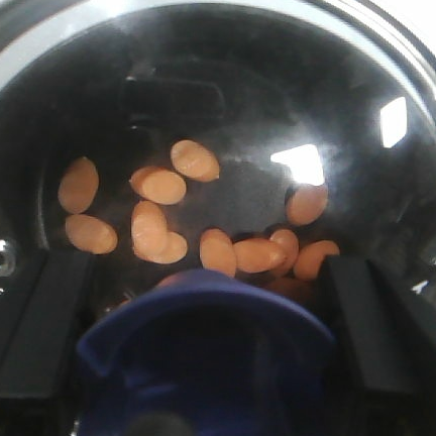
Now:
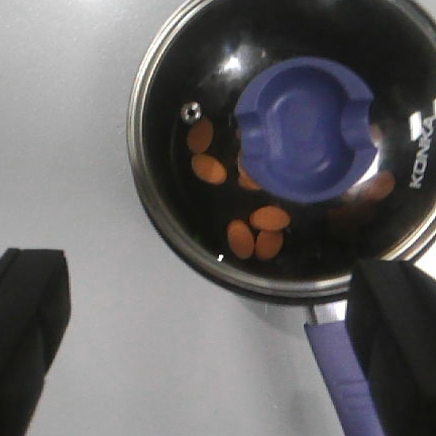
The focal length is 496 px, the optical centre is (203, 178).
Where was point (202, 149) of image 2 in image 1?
[83, 203]
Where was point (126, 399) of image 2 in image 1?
out of view
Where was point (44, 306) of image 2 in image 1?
on the gripper
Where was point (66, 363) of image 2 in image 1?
out of view
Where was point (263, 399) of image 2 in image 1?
out of view
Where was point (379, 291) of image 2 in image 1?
on the gripper
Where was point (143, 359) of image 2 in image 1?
out of view
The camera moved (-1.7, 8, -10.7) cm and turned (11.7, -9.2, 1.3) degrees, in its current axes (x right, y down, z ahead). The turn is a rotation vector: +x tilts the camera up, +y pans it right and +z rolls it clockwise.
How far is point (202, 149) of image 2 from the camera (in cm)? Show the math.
Same point in image 1: (83, 203)
Lens distortion: small
Without the rotation = (83, 203) rotated by (-11.7, 9.2, -1.3) degrees = (164, 307)
Parallax in y = 307 − 149 = 158 px
Pixels from centre = 307 − 178 = 129 px
Depth = (focal length × move down − pixels from centre × move ahead) / parallax = (496 × 8 − 129 × (-10.7)) / 158 = (3968 − (-1380.3)) / 158 = 5348.3 / 158 = 33.9 cm
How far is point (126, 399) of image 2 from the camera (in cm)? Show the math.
Same point in image 1: out of view, so can't triangulate
Depth ≈ 34.7 cm
